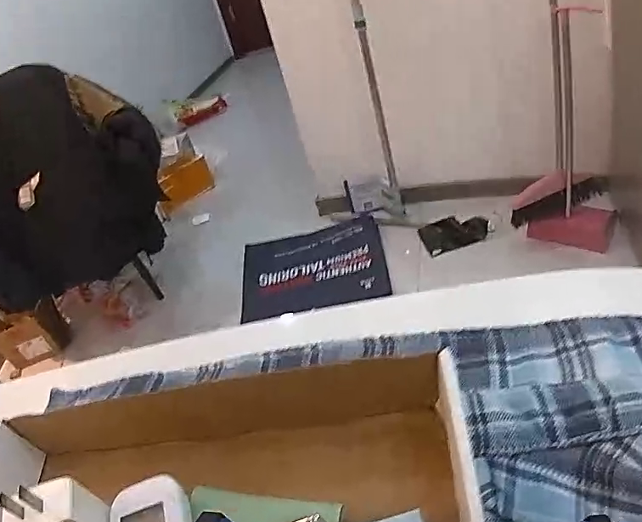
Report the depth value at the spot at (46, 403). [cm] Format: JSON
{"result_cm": 31.3}

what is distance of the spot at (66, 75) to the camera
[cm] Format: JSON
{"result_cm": 119.4}

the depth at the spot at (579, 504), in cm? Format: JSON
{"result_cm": 16.5}

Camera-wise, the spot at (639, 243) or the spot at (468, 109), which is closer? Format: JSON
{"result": "spot at (639, 243)"}

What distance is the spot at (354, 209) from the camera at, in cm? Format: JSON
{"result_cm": 170.9}

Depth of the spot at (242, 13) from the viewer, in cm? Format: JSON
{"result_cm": 385.6}

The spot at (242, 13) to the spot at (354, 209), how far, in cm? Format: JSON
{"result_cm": 293.8}

